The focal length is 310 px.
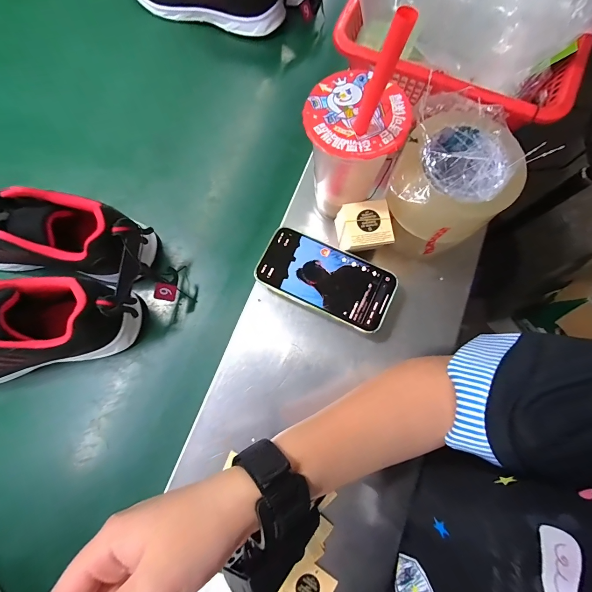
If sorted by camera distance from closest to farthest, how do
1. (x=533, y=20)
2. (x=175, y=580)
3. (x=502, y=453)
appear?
(x=175, y=580) → (x=502, y=453) → (x=533, y=20)

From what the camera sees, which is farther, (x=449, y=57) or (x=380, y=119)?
(x=449, y=57)

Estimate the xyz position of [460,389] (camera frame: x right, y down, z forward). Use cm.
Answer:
(12.8, 7.3, 23.8)

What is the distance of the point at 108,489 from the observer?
0.34 meters

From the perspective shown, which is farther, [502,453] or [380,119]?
[380,119]

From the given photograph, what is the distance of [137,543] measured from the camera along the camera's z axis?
159 mm

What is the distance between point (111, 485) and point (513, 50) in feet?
2.06

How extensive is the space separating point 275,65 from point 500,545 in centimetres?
66.5

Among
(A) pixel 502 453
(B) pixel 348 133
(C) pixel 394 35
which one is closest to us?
(C) pixel 394 35

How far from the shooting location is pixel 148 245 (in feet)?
1.25

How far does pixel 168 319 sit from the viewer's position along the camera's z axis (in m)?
0.38

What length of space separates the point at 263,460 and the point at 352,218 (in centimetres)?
22.7

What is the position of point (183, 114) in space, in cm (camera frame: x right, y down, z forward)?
(-20.4, -33.0, 55.7)

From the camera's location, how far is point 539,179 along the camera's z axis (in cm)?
72.0

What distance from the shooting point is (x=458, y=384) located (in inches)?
9.51

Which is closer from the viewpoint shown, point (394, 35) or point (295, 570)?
point (394, 35)

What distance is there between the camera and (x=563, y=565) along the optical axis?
6.09 inches

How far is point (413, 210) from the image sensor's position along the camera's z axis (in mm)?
300

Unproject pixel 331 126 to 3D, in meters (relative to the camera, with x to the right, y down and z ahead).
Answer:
(0.030, -0.142, 0.256)

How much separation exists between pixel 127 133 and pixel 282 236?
1.221 ft

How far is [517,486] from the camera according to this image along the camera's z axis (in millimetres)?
185

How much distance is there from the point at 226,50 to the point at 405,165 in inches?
16.59
